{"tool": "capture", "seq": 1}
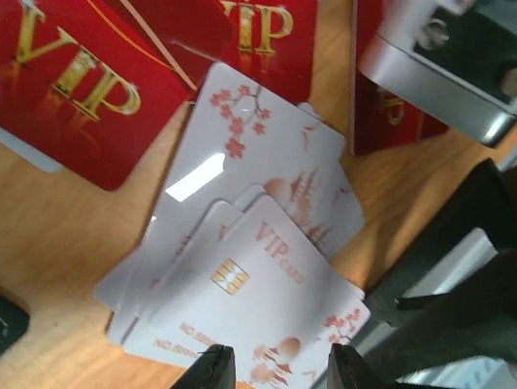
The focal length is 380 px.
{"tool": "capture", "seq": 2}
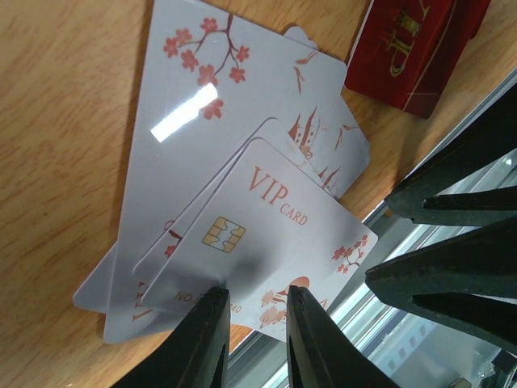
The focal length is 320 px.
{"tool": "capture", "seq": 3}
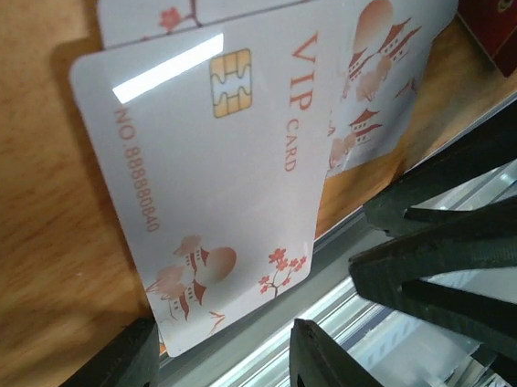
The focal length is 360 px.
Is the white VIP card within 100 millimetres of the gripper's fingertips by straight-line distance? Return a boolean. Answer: True
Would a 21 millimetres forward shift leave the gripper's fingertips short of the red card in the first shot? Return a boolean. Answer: True
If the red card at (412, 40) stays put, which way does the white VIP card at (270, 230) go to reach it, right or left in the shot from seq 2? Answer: Right.
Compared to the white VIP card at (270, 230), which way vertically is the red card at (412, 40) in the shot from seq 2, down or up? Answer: Up.
